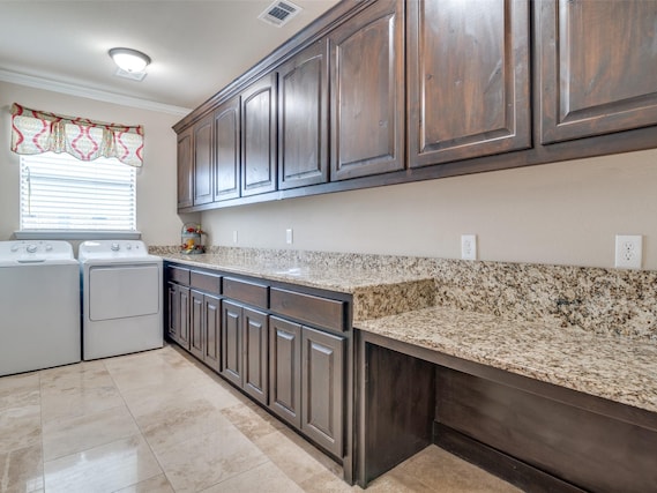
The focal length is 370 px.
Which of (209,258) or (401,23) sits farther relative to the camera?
(209,258)

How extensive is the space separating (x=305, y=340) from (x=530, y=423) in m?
1.09

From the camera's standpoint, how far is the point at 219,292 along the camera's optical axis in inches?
107

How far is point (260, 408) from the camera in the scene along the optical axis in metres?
2.36

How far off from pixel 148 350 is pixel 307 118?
2.75m

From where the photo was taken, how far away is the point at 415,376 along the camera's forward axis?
183cm

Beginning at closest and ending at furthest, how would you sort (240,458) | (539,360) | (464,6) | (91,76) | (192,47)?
(539,360)
(464,6)
(240,458)
(192,47)
(91,76)

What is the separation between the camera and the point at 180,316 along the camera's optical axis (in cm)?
343

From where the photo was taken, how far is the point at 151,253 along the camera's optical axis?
13.9ft

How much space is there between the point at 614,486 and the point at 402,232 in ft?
4.66

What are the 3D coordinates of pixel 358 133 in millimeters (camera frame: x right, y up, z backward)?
(161, 602, -1954)

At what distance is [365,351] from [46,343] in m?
2.99

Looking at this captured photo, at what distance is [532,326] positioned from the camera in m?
1.49

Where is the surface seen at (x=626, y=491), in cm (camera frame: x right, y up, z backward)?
(110, -91, -134)

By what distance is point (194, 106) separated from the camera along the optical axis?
14.2ft

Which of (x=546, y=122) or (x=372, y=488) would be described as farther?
(x=372, y=488)

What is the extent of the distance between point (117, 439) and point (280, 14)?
2.75 meters

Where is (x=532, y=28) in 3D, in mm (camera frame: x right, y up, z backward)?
(707, 754, -1262)

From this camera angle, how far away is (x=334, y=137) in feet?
6.93

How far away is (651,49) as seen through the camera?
1039 millimetres

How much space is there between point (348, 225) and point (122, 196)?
286cm

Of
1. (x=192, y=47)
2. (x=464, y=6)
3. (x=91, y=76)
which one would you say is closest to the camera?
(x=464, y=6)

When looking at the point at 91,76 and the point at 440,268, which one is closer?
the point at 440,268
